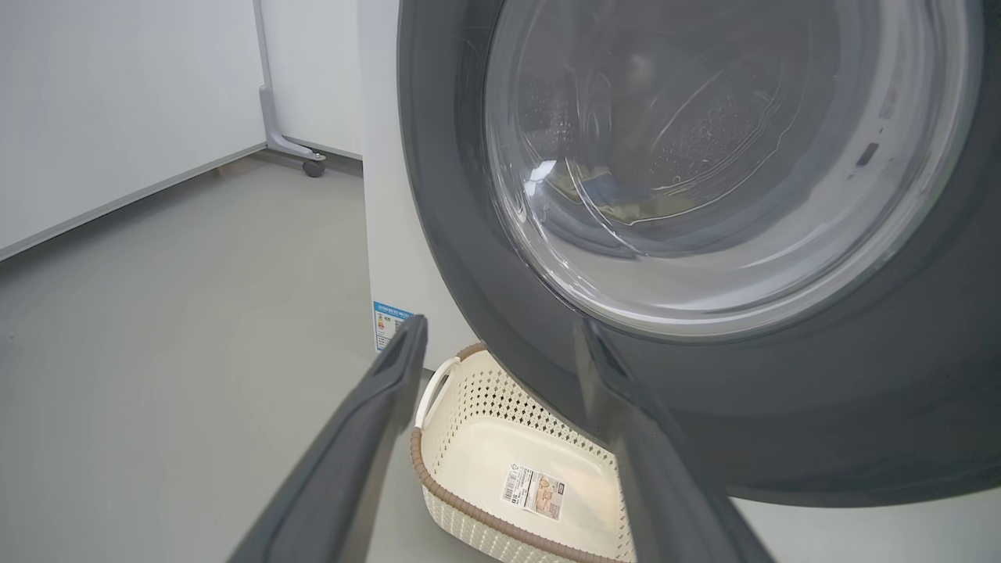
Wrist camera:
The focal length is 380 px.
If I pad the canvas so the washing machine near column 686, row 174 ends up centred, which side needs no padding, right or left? Left
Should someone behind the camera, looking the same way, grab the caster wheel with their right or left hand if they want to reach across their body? Right
